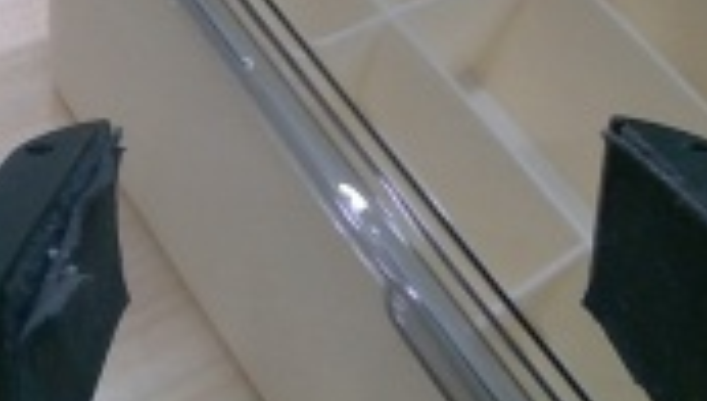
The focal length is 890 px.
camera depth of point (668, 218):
8.8 centimetres
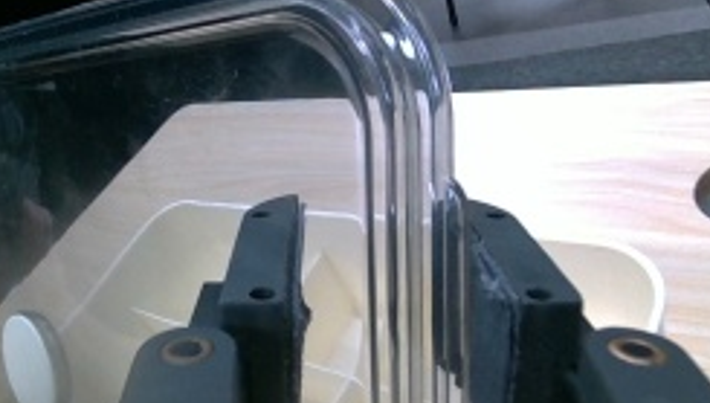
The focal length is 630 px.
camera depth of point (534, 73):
157.0 centimetres
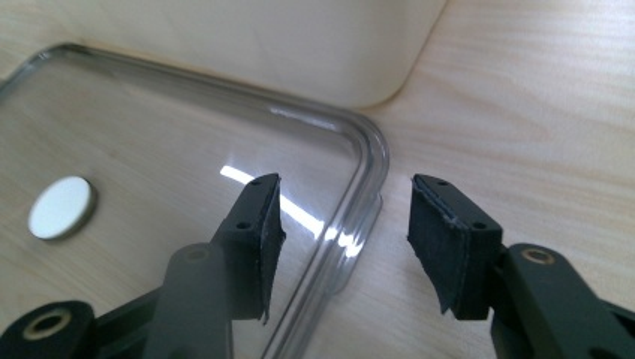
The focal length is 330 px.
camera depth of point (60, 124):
21.5 centimetres
